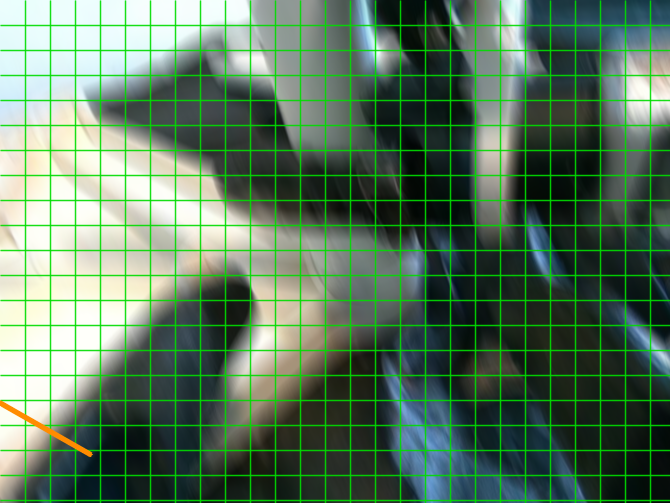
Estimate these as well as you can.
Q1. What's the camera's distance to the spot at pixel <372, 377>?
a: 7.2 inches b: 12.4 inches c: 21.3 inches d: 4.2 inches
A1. a: 7.2 inches

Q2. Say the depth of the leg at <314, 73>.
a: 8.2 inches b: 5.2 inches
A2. b: 5.2 inches

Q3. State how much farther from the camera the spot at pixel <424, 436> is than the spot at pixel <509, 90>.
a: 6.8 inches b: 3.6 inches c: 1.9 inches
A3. c: 1.9 inches

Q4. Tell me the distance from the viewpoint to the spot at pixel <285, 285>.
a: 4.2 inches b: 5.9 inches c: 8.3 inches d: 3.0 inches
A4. c: 8.3 inches

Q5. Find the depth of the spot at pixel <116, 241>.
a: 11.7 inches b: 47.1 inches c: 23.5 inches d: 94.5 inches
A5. a: 11.7 inches

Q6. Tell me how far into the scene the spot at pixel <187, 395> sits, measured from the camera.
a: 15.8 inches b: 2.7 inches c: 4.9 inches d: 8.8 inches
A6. b: 2.7 inches

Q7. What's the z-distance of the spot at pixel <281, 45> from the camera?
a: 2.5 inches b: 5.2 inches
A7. b: 5.2 inches

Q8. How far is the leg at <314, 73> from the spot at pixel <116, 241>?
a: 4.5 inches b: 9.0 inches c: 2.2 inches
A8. b: 9.0 inches

